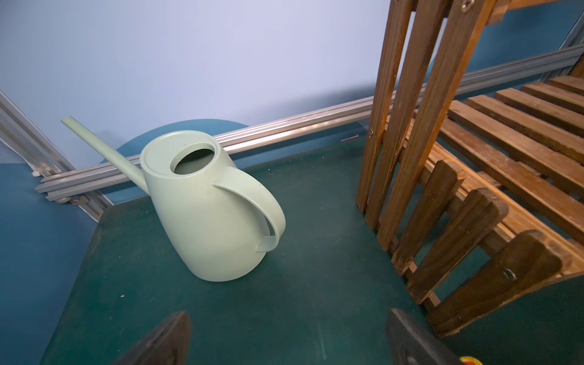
How much farther off is the spot at pixel x=335, y=133 than the spot at pixel x=458, y=344?
a) 1197 millimeters
b) 247 millimeters
c) 544 millimeters
d) 2632 millimeters
b)
From the camera, how far is the spot at pixel x=289, y=306?
a) 256 millimeters
b) 377 millimeters
a)
Distance of the spot at pixel x=523, y=333 from camera < 500 millimeters?
a) No
b) Yes
b)
Depth check: which is nearer the camera, the spot at pixel x=416, y=227 or the spot at pixel x=219, y=288?
a) the spot at pixel x=416, y=227
b) the spot at pixel x=219, y=288
a)
How far does the spot at pixel x=416, y=227 sit from the spot at pixel x=458, y=344?
a) 126 millimeters
b) 65 millimeters
c) 482 millimeters
d) 247 millimeters
a)
the depth at the spot at pixel x=136, y=279?
a) 297 millimeters
b) 147 millimeters
c) 603 millimeters
a)
For the log: distance between the spot at pixel x=523, y=333 and the spot at pixel x=289, y=306?
a) 470 millimeters
b) 255 millimeters
b)
How far do you reckon the spot at pixel x=219, y=288 is from the spot at pixel x=136, y=279?
a) 212 millimeters
b) 129 millimeters
b)
